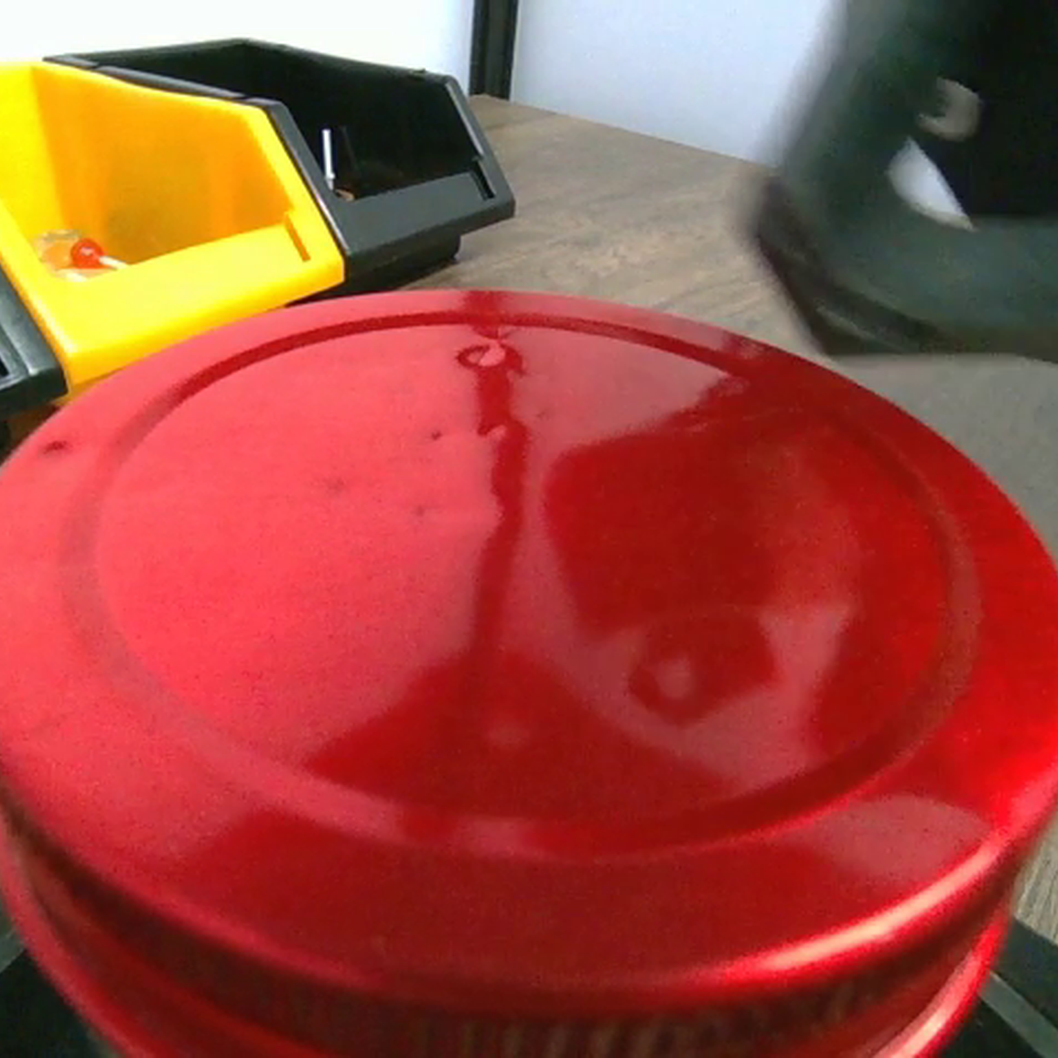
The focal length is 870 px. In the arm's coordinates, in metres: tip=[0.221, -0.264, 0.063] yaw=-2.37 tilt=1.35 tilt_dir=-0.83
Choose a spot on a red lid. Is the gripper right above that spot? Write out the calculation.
Red lid: at (457, 660)
Where the gripper would land: (475, 851)
Error right in the picture ~ -0.006 m
Error up in the picture ~ -0.019 m (measured in the arm's xy plane; from this camera angle, the point appears above the landing spot)
Picture right, in the arm's axes = (cos(yaw), sin(yaw)) = (cos(-2.37), sin(-2.37)) = (-0.717, -0.697)
Picture up, in the arm's axes = (-sin(yaw), cos(yaw)) = (0.697, -0.717)
Move = error right * picture right + error up * picture up = -0.006 * (-0.717, -0.697) + (-0.019) * (0.697, -0.717) = (-0.009, 0.018) m
Target = tip + move = (0.221, -0.264) + (-0.009, 0.018) = (0.212, -0.246) m
Length of the move = sqrt((-0.009)**2 + 0.018**2) = 0.02012 m
Lined up (within 0.02 m)? 0.02012 >= 0.02, so no
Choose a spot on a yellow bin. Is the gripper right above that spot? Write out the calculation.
Yellow bin: at (188, 188)
Where the gripper would land: (475, 851)
Error right in the picture ~ -0.113 m
Error up in the picture ~ 0.313 m
Picture right, in the arm's axes = (cos(yaw), sin(yaw)) = (cos(-2.37), sin(-2.37)) = (-0.717, -0.697)
Picture up, in the arm's axes = (-sin(yaw), cos(yaw)) = (0.697, -0.717)
Move = error right * picture right + error up * picture up = -0.113 * (-0.717, -0.697) + 0.313 * (0.697, -0.717) = (0.299, -0.146) m
Target = tip + move = (0.221, -0.264) + (0.299, -0.146) = (0.520, -0.410) m
Length of the move = sqrt(0.299**2 + (-0.146)**2) = 0.333 m
Lined up (within 0.02 m)? 0.333 >= 0.02, so no
